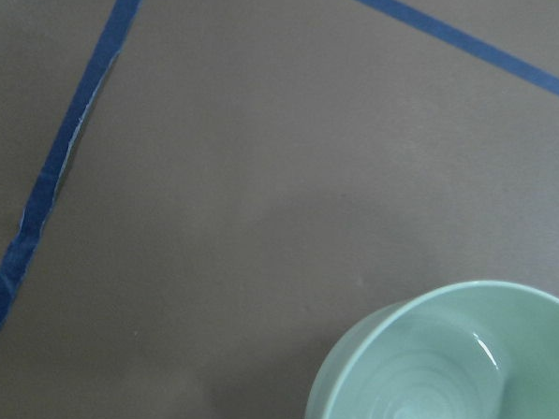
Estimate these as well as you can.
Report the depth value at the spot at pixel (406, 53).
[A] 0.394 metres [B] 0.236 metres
B

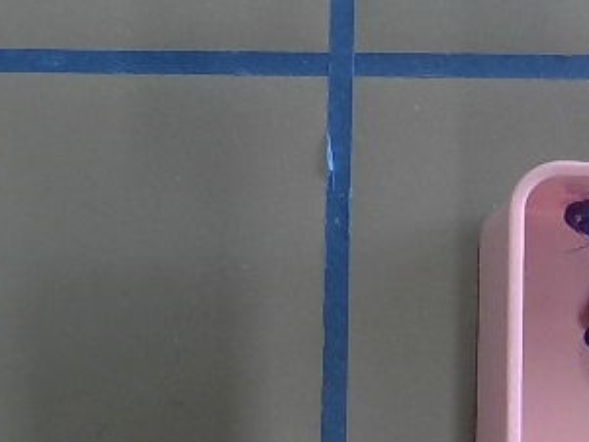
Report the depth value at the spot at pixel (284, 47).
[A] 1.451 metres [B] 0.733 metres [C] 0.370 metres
C

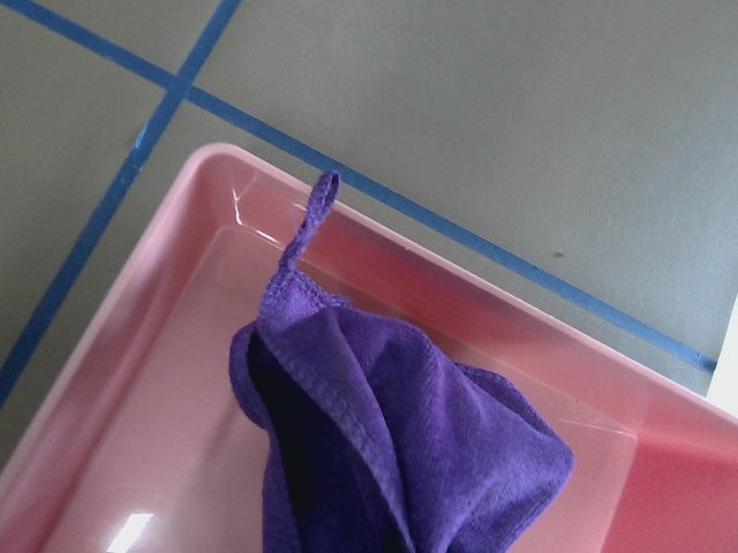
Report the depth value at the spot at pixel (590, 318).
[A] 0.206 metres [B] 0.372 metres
B

